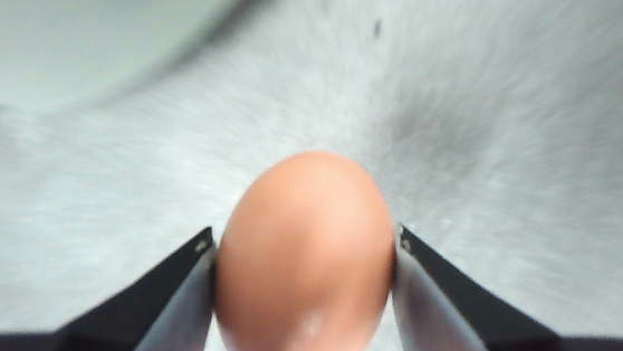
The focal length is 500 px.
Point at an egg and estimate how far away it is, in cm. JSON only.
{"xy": [306, 258], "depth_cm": 10.4}
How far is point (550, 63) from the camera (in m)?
0.203
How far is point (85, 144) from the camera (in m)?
0.229
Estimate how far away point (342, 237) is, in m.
0.107
